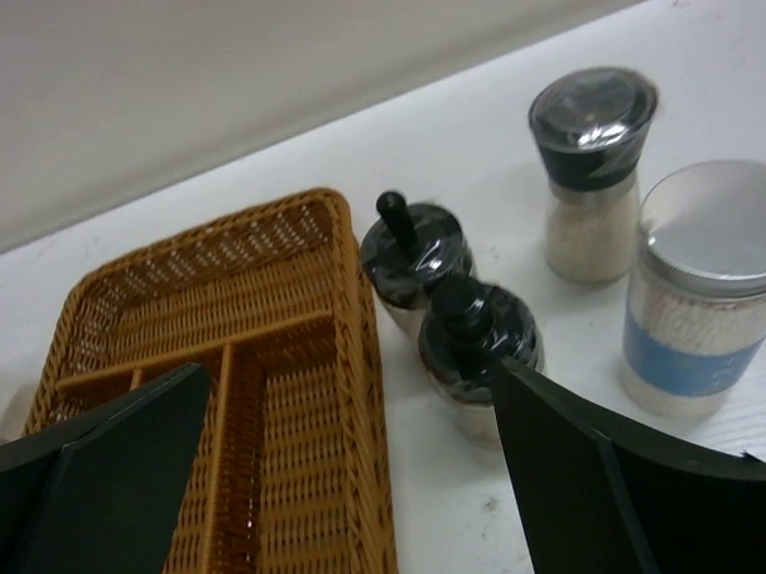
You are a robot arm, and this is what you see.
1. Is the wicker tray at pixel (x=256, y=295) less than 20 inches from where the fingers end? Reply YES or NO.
YES
